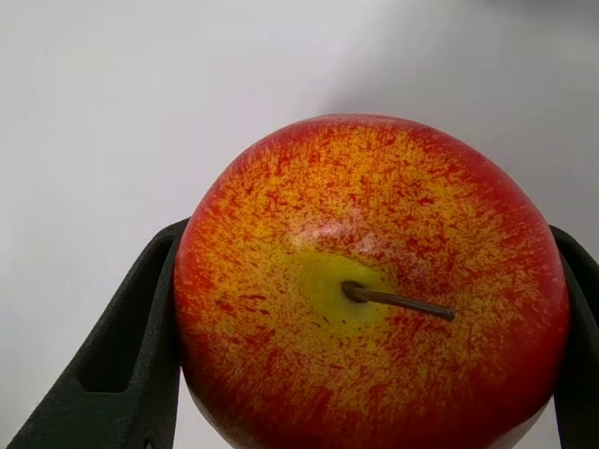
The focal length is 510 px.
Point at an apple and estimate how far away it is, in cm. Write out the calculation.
Position in the image: (370, 293)
Endpoints: (176, 307), (567, 307)
Apparent span = 567 - 176 = 391 px
True span: about 7.2 cm
Depth = focal length * true span / apparent span = 510 * 7.2 / 391 = 9.4 cm
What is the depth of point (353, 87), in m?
0.25
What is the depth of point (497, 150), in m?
0.24
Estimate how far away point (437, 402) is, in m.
0.08
